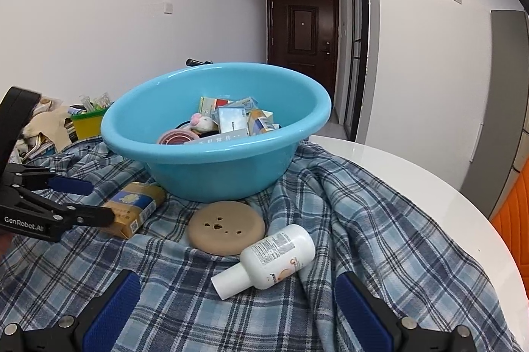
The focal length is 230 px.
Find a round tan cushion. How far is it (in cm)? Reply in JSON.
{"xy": [227, 228], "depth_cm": 24.0}
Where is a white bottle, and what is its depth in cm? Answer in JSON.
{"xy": [267, 260], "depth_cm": 17.8}
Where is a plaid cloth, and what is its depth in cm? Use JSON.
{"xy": [237, 349], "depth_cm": 15.3}
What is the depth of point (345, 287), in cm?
8.7
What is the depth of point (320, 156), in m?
0.342
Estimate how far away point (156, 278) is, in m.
0.202
